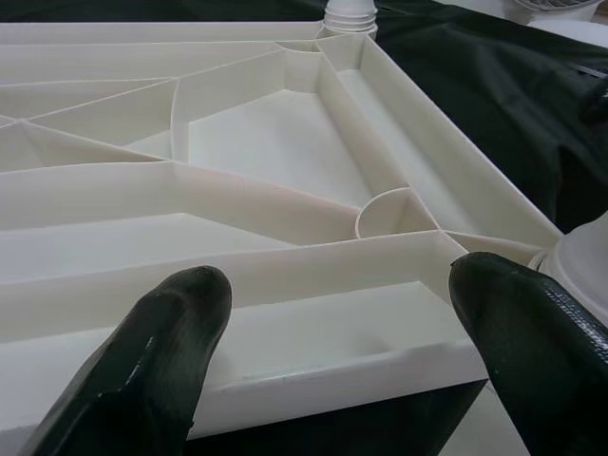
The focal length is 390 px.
Between pixel x=269, y=96 and pixel x=377, y=373, the one lying at greater depth is pixel x=269, y=96.
Measured from the camera, the closer of pixel x=180, y=230 and pixel x=496, y=348 is pixel x=496, y=348.
Of pixel x=503, y=345 and pixel x=366, y=21, the camera is closer to pixel x=503, y=345.
